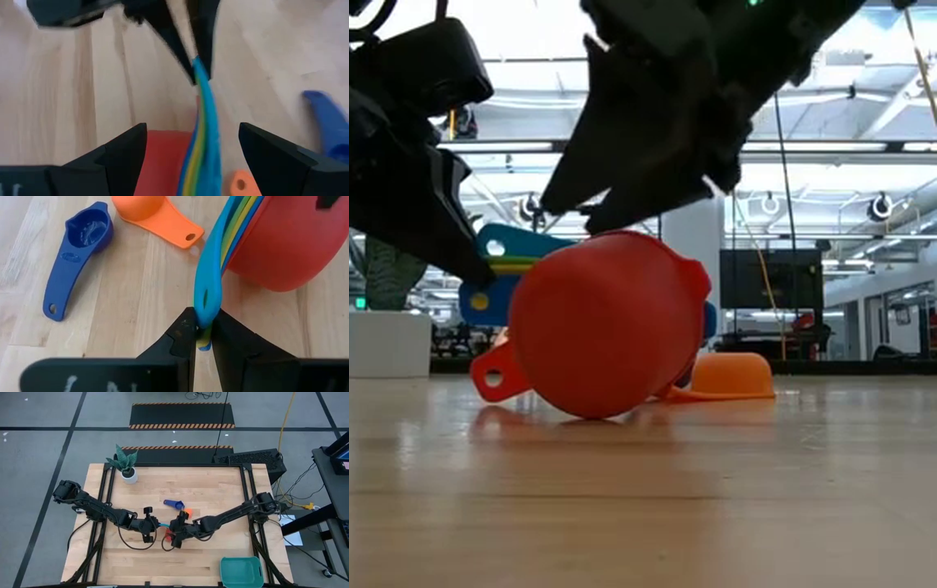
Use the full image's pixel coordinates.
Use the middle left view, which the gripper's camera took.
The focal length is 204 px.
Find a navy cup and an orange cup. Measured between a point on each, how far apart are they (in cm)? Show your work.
Navy cup: at (80, 241), depth ≈ 22.5 cm
Orange cup: at (144, 198), depth ≈ 21.5 cm
Gap in the image plane ≈ 8.5 cm
Depth gap = 22.5 − 21.5 = 1.0 cm
Distance = √(gap in the image plane² + depth gap²) = √(8.5² + 1.0²) = 8.6 cm
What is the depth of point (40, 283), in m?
0.229
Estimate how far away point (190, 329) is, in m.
0.079
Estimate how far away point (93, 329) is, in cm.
19.5
